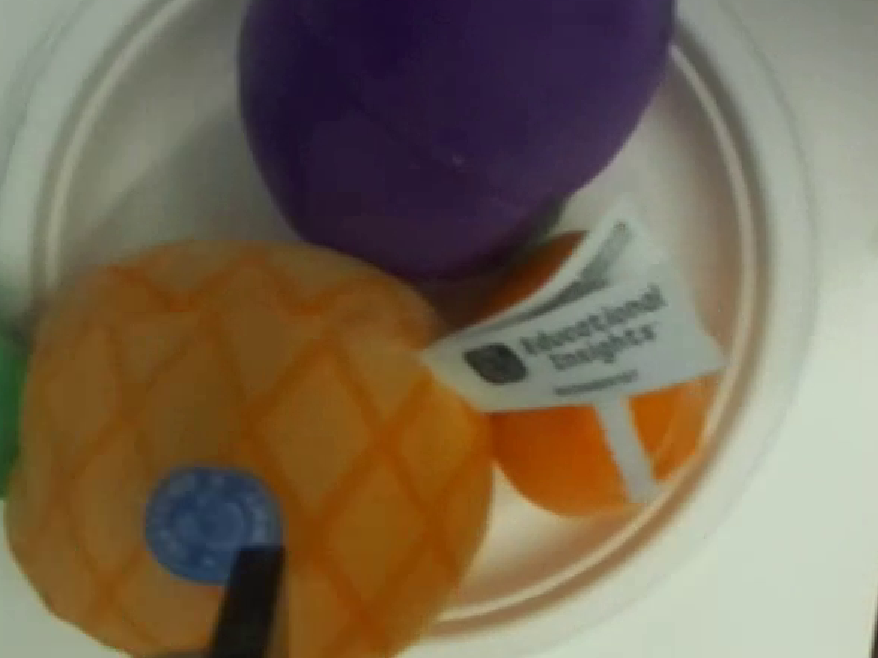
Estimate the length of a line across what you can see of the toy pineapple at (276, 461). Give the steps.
True size ≈ 9.1 cm
Edges: (22, 413), (489, 502)
Size in the image = √((489 − 22)² + (502 − 413)²) = 475 px
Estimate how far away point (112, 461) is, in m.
0.194
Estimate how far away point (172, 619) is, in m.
0.197
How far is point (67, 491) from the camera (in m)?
0.201
